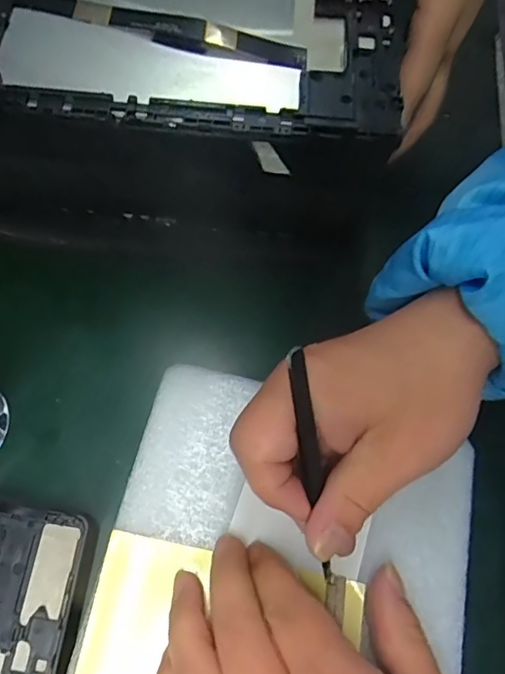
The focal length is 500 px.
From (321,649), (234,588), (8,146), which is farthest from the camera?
(8,146)

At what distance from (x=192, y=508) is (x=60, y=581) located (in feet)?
0.225

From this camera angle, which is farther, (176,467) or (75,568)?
(176,467)

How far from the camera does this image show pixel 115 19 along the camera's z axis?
24.1 cm

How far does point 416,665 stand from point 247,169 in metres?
0.224

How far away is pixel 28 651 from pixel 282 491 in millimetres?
125

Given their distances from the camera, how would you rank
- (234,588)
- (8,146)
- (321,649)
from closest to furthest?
(321,649)
(234,588)
(8,146)

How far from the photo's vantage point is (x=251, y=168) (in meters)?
0.243

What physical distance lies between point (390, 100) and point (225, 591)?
0.221m

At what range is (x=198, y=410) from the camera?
264 millimetres

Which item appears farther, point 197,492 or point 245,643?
point 197,492

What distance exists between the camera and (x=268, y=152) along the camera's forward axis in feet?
0.775

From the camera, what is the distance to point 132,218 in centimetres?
29.4

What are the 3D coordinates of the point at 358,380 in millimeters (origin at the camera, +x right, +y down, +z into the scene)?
(40, 18, 201)

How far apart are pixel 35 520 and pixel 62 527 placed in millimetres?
13

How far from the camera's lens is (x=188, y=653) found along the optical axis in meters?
0.191

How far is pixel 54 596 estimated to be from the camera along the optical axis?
203 millimetres

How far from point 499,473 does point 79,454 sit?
0.218 m

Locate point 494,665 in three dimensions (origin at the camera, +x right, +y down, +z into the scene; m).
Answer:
(0.111, 0.152, 0.234)

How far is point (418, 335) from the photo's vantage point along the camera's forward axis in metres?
0.217

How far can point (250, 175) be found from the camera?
9.79 inches

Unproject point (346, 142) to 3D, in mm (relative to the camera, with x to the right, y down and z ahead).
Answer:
(39, -82, 227)
